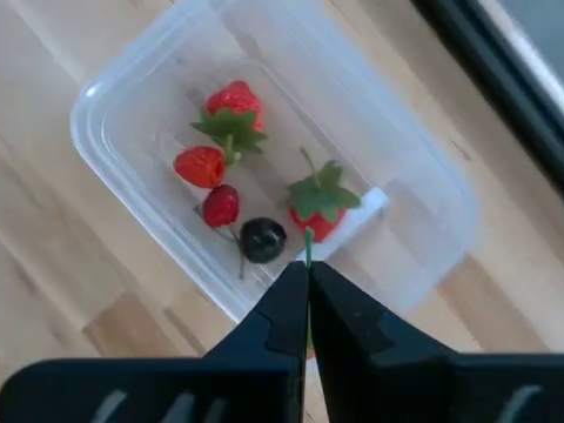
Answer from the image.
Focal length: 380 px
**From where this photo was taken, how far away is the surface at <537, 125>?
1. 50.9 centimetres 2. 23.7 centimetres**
2

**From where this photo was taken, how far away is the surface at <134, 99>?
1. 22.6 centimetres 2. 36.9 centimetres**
1

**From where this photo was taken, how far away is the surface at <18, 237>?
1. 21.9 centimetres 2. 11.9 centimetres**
1

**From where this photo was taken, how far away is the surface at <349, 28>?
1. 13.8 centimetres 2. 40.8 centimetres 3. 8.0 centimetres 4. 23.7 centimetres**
4

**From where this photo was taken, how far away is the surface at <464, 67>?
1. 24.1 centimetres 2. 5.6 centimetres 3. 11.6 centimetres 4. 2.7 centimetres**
1

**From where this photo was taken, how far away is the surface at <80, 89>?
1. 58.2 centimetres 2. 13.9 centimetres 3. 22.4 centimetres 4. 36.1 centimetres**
3

